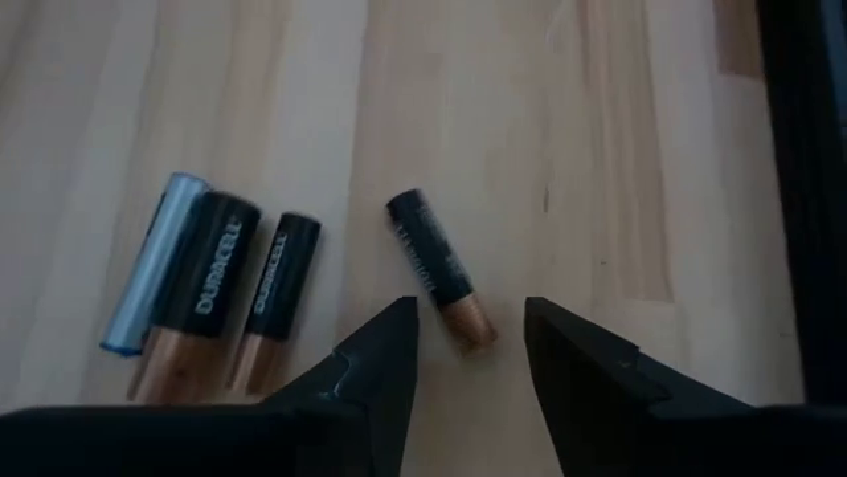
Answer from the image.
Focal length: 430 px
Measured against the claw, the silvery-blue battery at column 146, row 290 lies left.
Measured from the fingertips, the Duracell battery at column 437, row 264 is 1.5 centimeters away.
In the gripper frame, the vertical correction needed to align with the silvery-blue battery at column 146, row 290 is 1.1 centimeters up.
